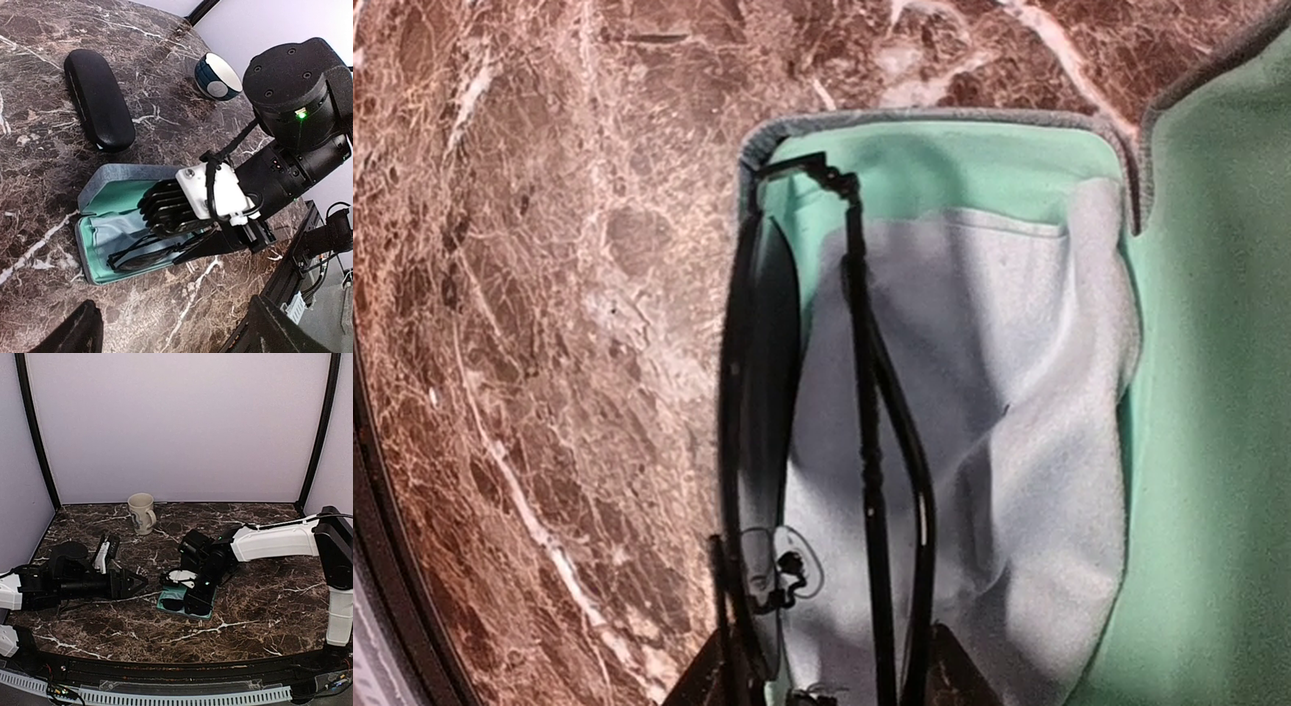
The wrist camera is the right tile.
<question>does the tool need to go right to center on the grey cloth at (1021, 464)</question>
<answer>yep</answer>
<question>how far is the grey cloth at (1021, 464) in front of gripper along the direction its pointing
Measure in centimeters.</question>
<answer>0.7 centimeters</answer>
